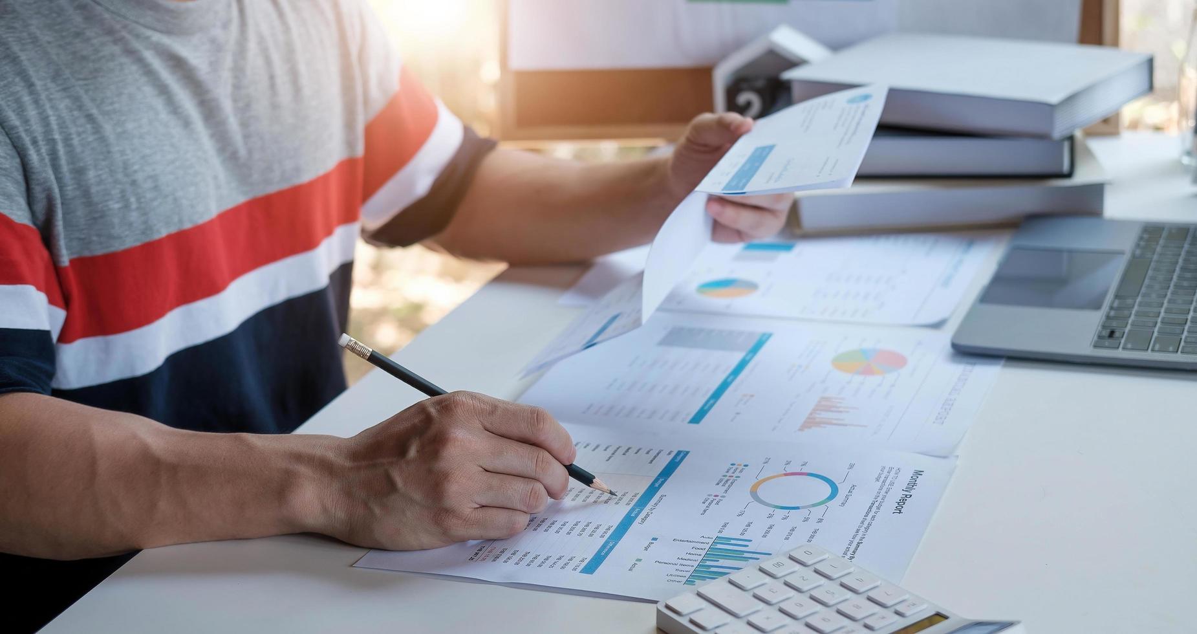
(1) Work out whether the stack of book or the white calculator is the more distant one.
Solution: stack of book
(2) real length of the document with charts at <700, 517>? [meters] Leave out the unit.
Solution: 0.278
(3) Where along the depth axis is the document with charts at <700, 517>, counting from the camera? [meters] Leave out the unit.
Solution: 0.796
